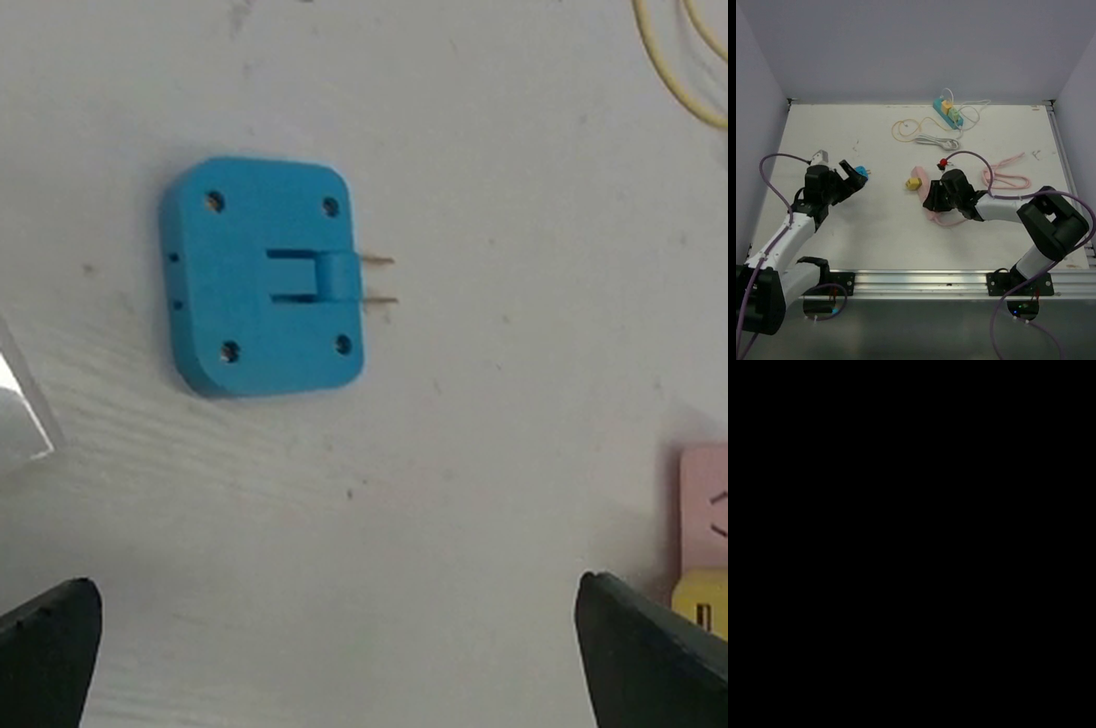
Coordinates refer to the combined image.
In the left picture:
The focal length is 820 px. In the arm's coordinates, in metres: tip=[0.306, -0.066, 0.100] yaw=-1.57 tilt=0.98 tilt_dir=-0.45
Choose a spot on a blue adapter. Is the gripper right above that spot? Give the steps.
Blue adapter: at (257, 280)
Going straight down, the gripper lands at: (170, 538)
Gap right in the image ≈ 0.018 m
Gap up in the image ≈ 0.071 m
Image right, in the arm's axes = (cos(yaw), sin(yaw)) = (cos(-1.57), sin(-1.57)) = (0.001, -1.000)
Image up, in the arm's axes = (-sin(yaw), cos(yaw)) = (1.000, 0.001)
Move = gap right × image right + gap up × image up = 0.018 × (0.001, -1.000) + 0.071 × (1.000, 0.001) = (0.071, -0.018) m
Goal = tip + move = (0.306, -0.066) + (0.071, -0.018) = (0.377, -0.084) m
Distance to move = √(0.071² + (-0.018)²) = 0.073 m
Lined up (within 0.02 m)? 0.073 ≥ 0.02, so no
